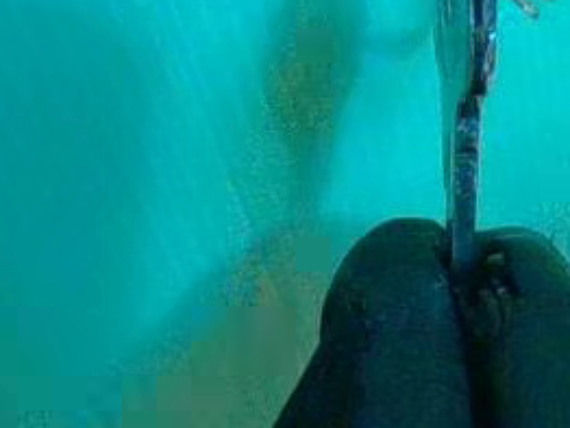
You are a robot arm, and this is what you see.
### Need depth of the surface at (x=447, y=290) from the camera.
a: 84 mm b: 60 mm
a

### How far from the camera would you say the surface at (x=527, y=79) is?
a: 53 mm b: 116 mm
b

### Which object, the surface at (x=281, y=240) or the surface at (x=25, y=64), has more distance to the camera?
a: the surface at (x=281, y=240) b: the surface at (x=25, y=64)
a

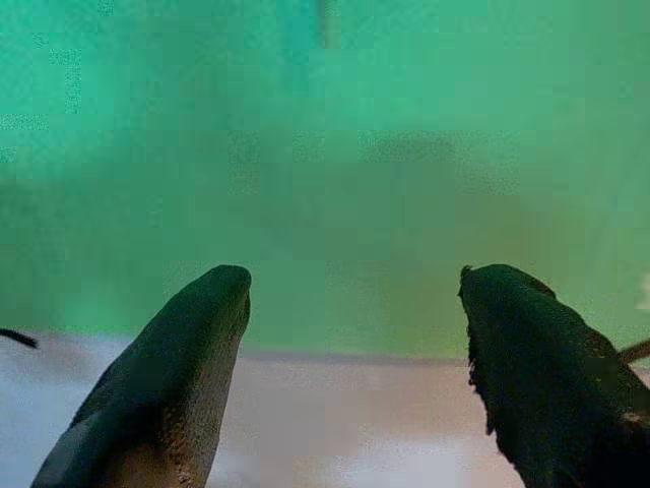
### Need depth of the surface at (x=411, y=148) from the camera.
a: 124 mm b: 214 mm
b

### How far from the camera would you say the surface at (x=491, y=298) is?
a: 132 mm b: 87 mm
b

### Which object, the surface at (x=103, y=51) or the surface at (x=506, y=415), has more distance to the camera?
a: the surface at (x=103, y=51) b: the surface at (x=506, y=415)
a

